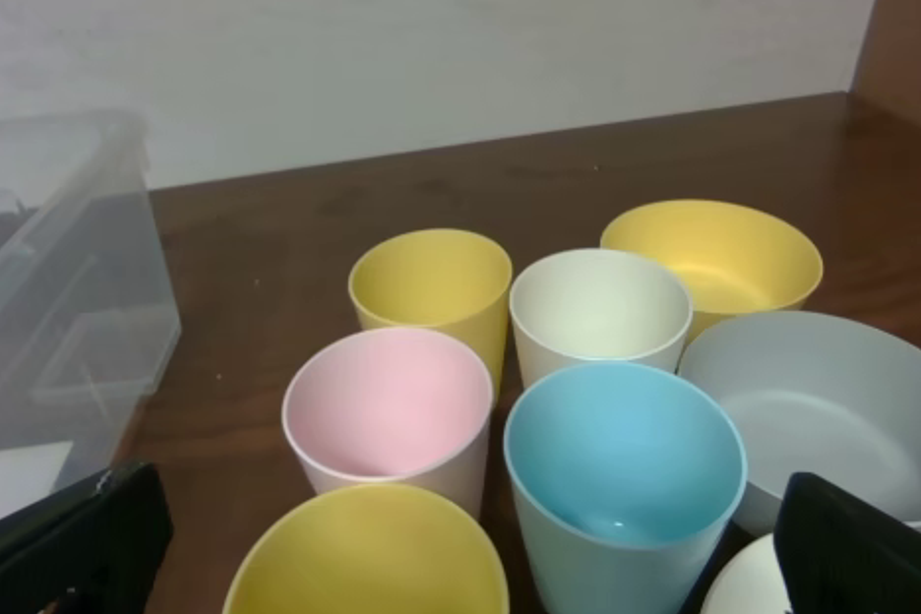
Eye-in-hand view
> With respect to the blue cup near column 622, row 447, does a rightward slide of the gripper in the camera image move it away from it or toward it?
Toward it
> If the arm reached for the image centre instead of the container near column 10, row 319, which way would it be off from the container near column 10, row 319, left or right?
Right
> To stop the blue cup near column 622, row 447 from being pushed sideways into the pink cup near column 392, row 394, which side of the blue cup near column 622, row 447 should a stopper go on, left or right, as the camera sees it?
Left
